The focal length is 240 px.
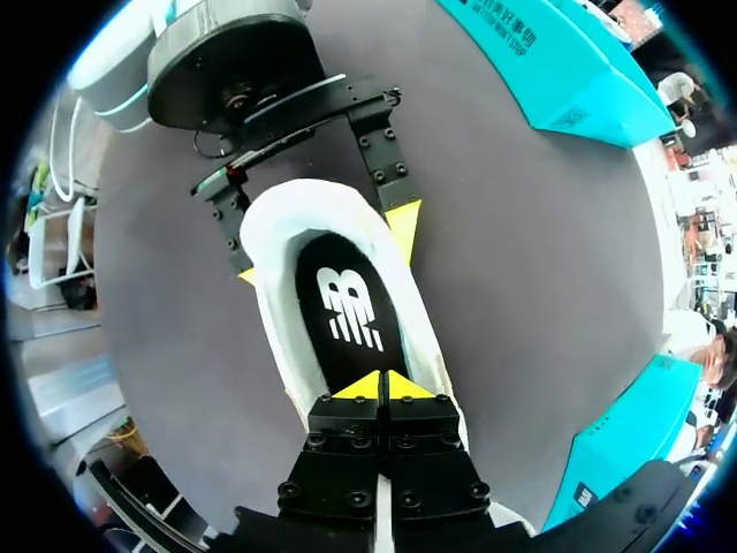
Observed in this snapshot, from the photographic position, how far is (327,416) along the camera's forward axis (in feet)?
0.240

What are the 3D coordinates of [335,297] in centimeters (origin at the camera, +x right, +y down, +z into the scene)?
(-3.0, 0.9, 14.7)

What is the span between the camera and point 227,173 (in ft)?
0.353

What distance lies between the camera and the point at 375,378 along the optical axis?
10.3cm

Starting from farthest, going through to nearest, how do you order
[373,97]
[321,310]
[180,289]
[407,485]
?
[180,289] → [321,310] → [373,97] → [407,485]

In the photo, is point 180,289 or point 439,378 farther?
point 180,289

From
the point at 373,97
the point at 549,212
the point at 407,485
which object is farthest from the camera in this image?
the point at 549,212

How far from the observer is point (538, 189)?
0.202m

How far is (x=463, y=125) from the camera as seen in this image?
195mm

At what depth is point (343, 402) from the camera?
8.3cm

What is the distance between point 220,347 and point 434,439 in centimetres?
20.3

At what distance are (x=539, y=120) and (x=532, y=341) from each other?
0.793 ft

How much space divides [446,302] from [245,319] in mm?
172

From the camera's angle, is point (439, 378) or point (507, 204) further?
point (507, 204)

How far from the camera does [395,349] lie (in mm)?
152

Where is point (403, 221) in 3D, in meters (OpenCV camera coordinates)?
(0.010, -0.033, 0.126)

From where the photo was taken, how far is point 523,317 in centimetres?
20.2

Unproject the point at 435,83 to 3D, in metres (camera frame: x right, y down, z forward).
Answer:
(0.056, -0.217, 0.193)

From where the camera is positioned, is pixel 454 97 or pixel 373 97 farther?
pixel 454 97

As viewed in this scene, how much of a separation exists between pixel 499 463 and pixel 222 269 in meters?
0.361

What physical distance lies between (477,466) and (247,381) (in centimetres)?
26.0

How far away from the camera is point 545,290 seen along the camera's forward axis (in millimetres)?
204

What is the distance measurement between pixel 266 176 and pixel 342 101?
0.408 feet
